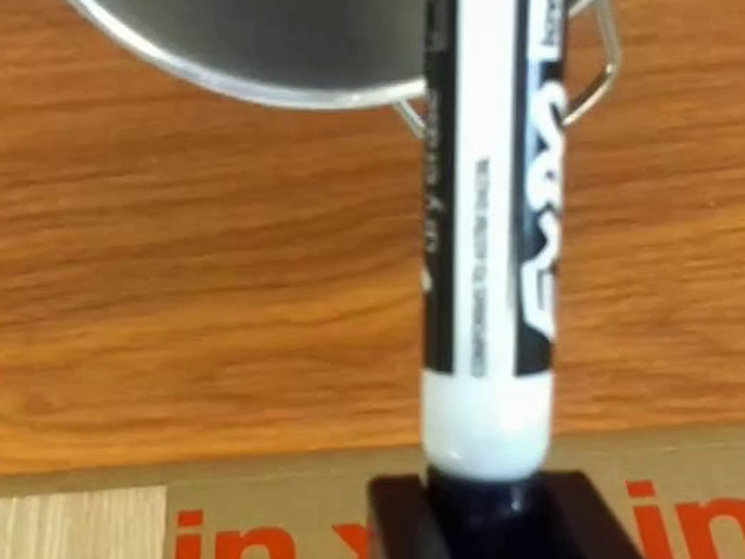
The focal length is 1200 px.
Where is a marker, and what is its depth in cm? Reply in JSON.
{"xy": [464, 417], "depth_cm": 15.7}
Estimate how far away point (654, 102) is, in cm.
25.9
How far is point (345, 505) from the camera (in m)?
0.332
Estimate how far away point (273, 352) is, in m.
0.312
